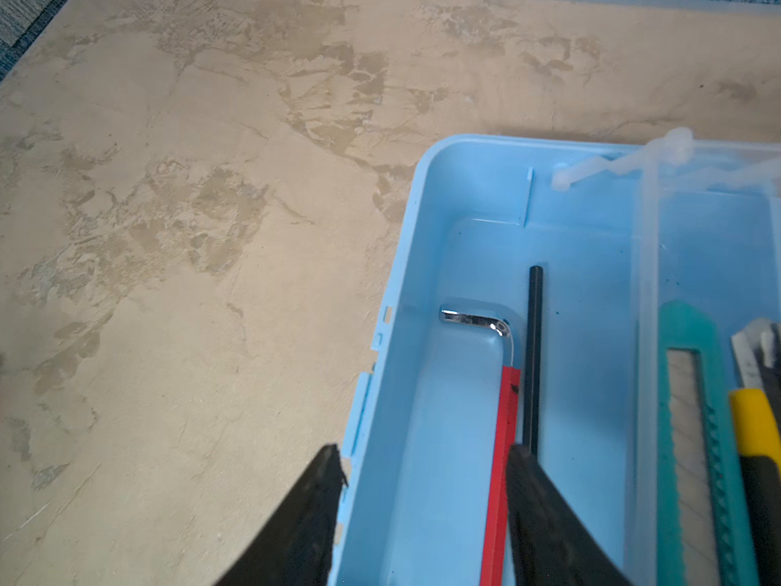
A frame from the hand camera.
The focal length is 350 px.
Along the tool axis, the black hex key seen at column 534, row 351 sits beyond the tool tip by 0.099 meters.
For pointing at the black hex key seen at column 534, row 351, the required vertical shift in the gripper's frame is down.
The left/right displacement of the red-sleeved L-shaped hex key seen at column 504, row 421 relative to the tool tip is 0.046 meters to the right.
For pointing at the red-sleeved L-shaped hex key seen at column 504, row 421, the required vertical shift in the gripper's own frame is down.
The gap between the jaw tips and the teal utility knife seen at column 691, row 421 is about 0.091 meters.
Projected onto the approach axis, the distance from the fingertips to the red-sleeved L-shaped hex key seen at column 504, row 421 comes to 0.075 meters.
